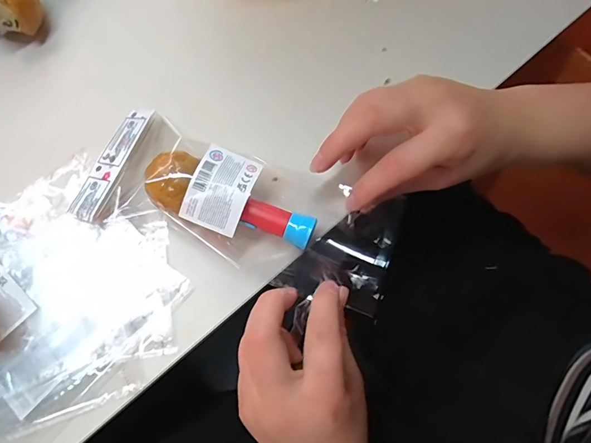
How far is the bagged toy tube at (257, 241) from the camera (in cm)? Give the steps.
Opposite edges: (97, 158), (390, 258)
True size ~ 21.8 cm
Size in pixels = sqrt((390 - 97)**2 + (258 - 158)**2) = 310 px
Focal length ~ 400 px
Distance = focal length * true size / size in pixels = 400 * 21.8 / 310 = 28.1 cm
